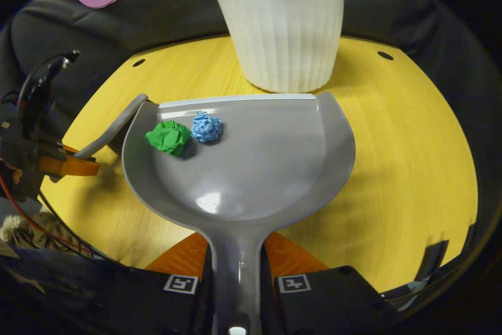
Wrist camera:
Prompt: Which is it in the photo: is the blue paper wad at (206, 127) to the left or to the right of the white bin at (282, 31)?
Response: left

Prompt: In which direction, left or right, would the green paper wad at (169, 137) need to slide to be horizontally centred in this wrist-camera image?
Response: right

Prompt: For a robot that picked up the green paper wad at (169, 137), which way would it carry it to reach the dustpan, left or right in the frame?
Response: right

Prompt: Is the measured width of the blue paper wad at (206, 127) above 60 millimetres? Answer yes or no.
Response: No.

